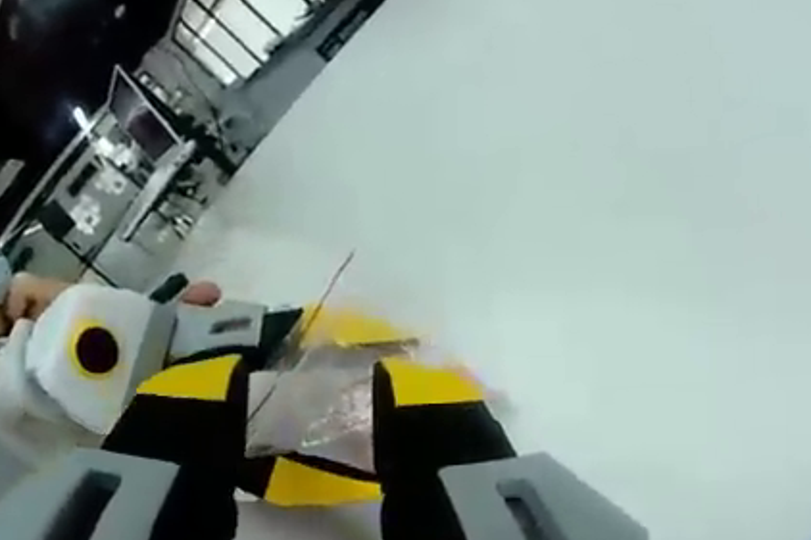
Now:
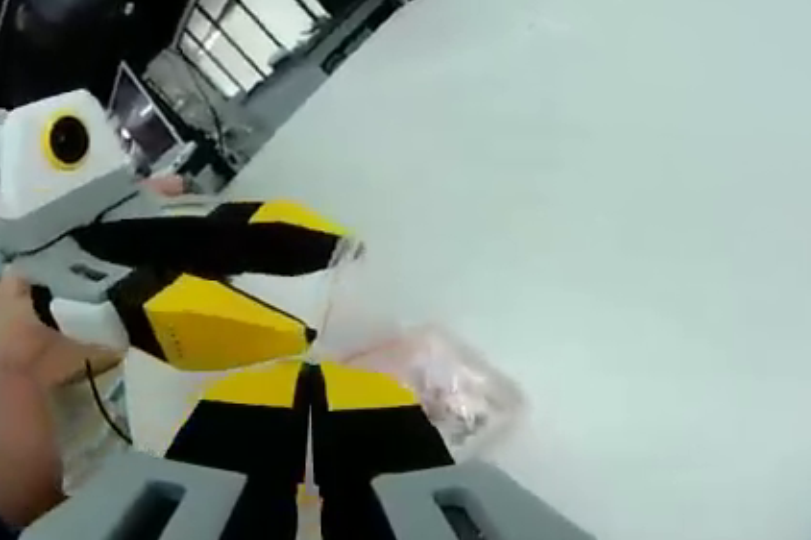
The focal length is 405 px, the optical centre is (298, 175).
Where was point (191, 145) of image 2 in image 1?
[190, 144]
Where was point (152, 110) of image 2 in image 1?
[149, 110]
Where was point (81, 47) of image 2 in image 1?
[73, 52]
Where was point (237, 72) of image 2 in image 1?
[234, 59]
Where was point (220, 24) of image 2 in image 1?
[213, 12]
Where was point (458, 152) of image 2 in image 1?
[452, 156]
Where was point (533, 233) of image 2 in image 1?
[524, 247]
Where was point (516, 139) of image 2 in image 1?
[509, 144]
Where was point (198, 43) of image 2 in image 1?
[193, 32]
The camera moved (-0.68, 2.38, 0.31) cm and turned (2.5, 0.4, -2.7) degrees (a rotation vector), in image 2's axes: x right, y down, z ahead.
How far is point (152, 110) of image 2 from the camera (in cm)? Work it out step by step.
In image 1: (149, 110)
Lens distortion: too large to triangulate
Depth: about 88.4 cm
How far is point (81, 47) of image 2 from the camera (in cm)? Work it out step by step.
In image 1: (73, 52)
Lens distortion: too large to triangulate
Depth: about 80.4 cm
